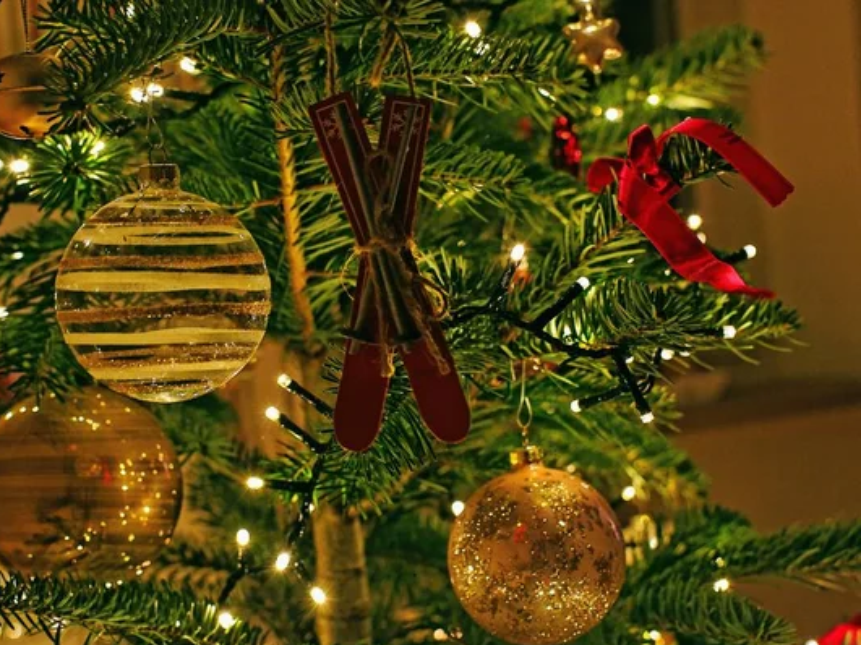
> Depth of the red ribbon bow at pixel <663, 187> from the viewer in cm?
86.4 cm
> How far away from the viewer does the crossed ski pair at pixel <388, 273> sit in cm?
79.0 cm
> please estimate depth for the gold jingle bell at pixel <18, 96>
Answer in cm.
89.0 cm
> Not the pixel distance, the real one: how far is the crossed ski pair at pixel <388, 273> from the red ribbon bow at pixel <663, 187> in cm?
13.7 cm
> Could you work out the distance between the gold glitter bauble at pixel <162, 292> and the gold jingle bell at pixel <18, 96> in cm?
12.0 cm
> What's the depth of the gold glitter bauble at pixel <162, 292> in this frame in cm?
82.9 cm
